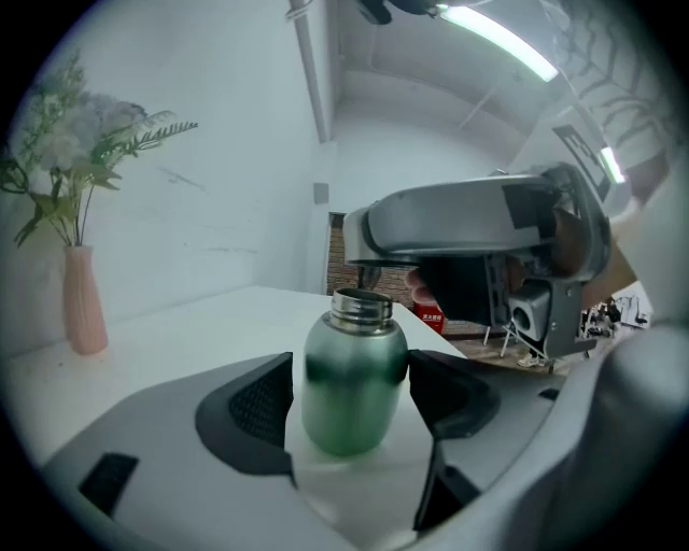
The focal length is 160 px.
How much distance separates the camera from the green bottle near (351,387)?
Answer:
around 8.8 cm
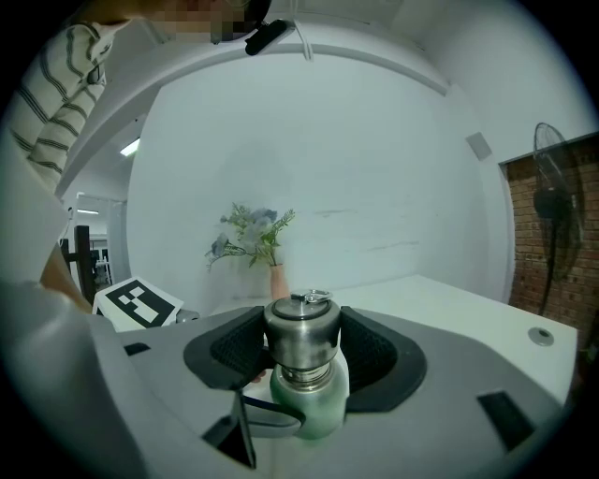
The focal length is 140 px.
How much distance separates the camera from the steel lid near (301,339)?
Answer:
around 8.1 cm
